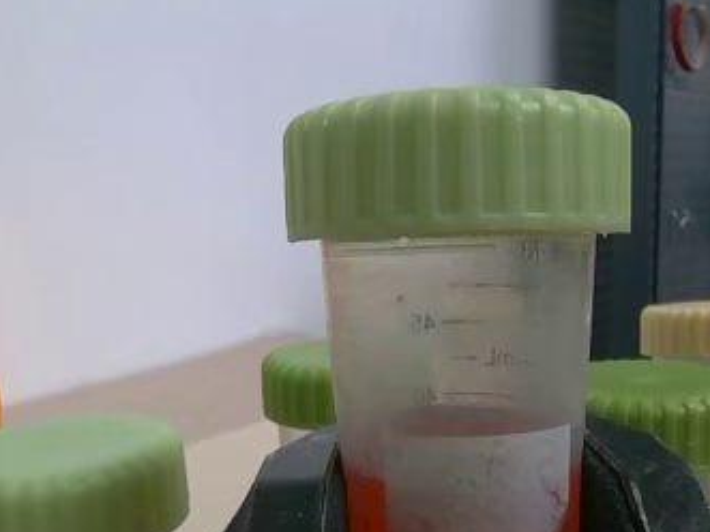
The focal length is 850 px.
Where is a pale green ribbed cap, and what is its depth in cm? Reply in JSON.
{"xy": [432, 161], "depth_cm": 7.1}
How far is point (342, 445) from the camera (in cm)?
8.5
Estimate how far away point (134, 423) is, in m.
0.130
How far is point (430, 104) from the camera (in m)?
0.070
